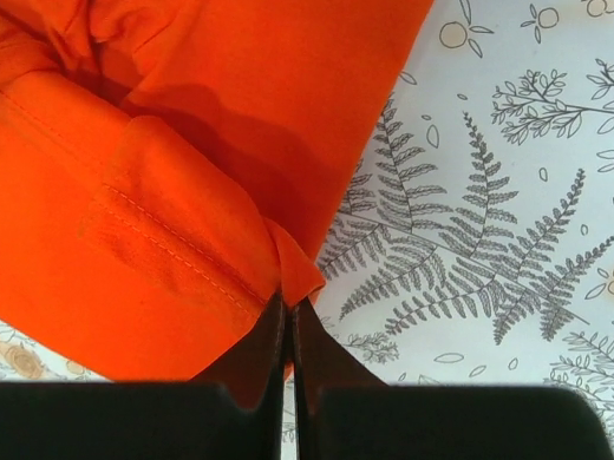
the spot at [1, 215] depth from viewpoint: 0.221 m
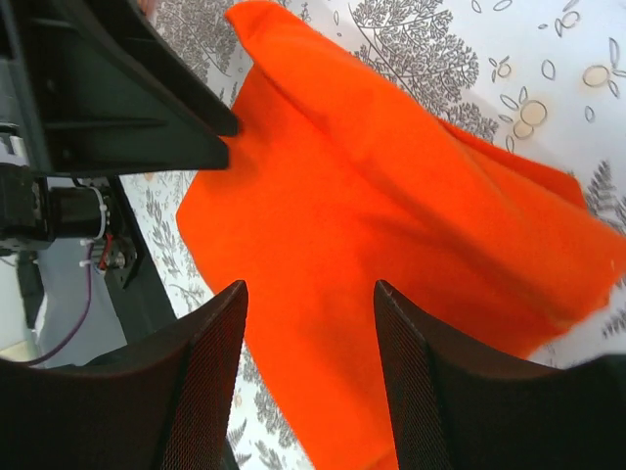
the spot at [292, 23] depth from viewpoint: 0.209 m
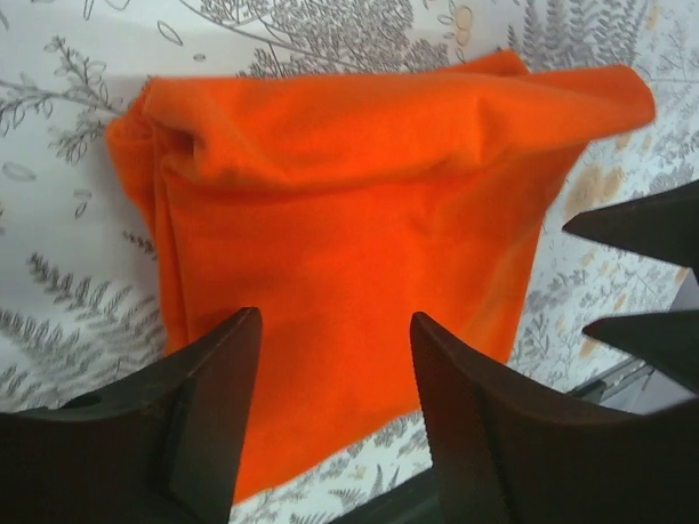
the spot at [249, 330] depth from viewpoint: 0.133 m
